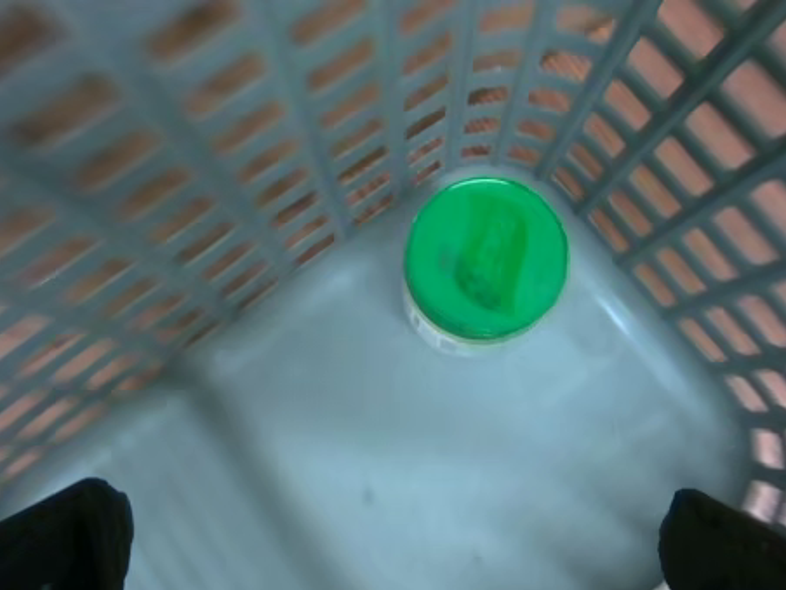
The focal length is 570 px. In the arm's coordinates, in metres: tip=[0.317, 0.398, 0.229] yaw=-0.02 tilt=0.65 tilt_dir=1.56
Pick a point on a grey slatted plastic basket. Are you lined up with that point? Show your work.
Grey slatted plastic basket: pixel (113, 155)
Going straight down, the gripper lands at: (391, 456)
Error right in the picture: about -0.075 m
Error up in the picture: about 0.085 m
Picture right, in the arm's axes = (cos(yaw), sin(yaw)) = (cos(-0.02), sin(-0.02)) = (1.000, -0.020)
Picture up, in the arm's axes = (-sin(yaw), cos(yaw)) = (0.020, 1.000)
Move = error right * picture right + error up * picture up = -0.075 * (1.000, -0.020) + 0.085 * (0.020, 1.000) = (-0.073, 0.087) m
Target = tip + move = (0.317, 0.398) + (-0.073, 0.087) = (0.244, 0.485) m
Length of the move = sqrt((-0.073)^2 + 0.087^2) = 0.114 m
Lined up (within 0.02 m)? 0.114 >= 0.02, so no
